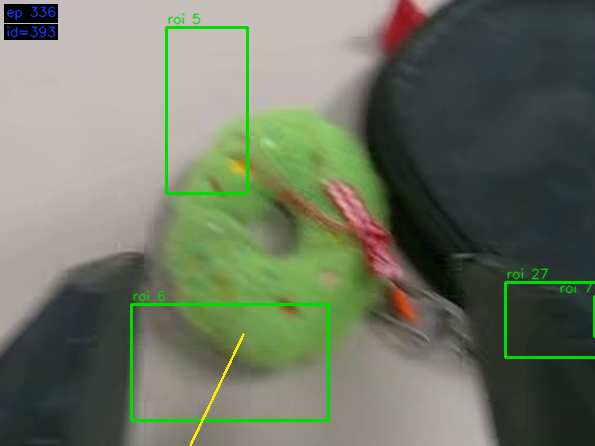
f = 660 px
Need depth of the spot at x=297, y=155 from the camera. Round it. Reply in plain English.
About 19 cm from the camera.
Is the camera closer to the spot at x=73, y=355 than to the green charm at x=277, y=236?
Yes.
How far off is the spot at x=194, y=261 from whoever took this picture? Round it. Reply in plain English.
I'd estimate 17 cm.
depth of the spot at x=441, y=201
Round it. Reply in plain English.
I'd say 18 cm.
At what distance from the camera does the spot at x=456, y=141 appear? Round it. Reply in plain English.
The spot at x=456, y=141 sits about 20 cm away.
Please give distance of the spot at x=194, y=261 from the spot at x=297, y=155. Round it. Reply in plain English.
The distance is about 4 cm.
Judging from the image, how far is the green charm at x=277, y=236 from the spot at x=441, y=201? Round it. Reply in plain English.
I'd say 5 cm.
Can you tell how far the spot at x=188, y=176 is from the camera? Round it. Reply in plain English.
That's 20 cm.
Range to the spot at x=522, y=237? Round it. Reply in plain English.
18 cm.
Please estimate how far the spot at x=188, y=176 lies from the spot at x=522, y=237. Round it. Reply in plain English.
Looks like 10 cm.
